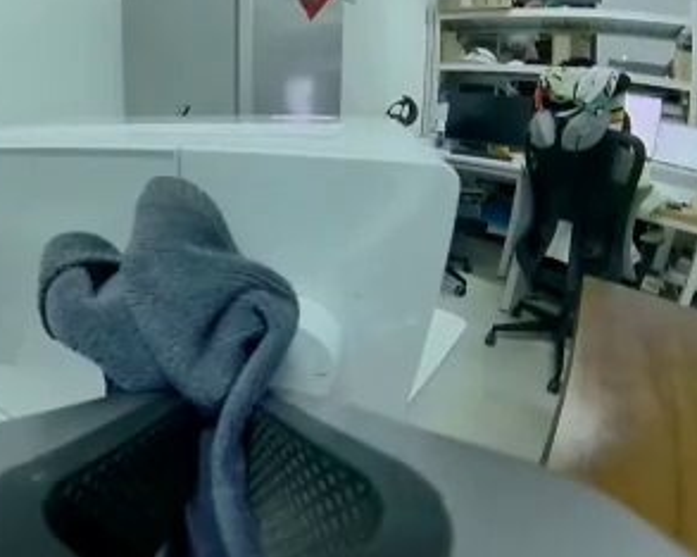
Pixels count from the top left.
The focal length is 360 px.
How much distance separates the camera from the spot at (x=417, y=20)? From the viewpoint of this photo, the spot at (x=417, y=20) is 249.7 cm away.
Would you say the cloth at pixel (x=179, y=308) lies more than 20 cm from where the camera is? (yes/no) no
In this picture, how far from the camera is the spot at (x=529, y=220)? The spot at (x=529, y=220) lies at roughly 168.9 cm from the camera.
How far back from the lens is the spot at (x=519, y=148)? From where the picture was taken, the spot at (x=519, y=148) is about 254.0 cm away.
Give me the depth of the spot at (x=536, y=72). From where the picture was taken, the spot at (x=536, y=72) is about 246.8 cm away.
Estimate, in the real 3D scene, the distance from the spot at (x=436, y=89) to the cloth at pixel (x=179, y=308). In the real scene, the spot at (x=436, y=89) and the cloth at pixel (x=179, y=308) are separated by 328.5 cm, point to point.
